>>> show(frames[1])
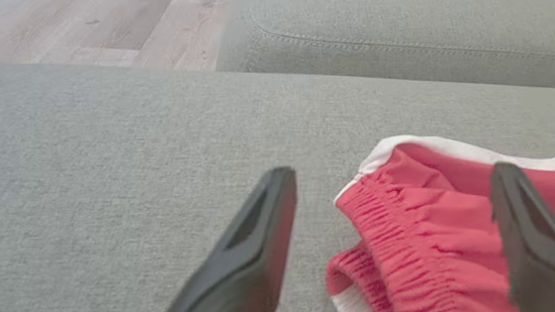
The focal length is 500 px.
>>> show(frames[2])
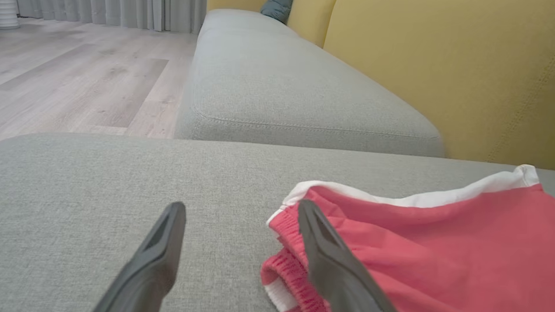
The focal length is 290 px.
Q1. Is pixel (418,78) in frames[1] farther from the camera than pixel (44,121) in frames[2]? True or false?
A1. false

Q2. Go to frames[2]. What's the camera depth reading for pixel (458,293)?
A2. approx. 141 mm

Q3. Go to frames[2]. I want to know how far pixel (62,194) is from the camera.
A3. approx. 217 mm

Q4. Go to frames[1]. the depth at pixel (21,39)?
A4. approx. 1267 mm

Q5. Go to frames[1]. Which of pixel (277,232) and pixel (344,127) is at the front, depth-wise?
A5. pixel (277,232)

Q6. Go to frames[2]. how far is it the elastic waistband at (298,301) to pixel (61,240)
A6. approx. 165 mm

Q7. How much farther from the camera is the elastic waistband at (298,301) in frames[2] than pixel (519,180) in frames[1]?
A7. 63 mm

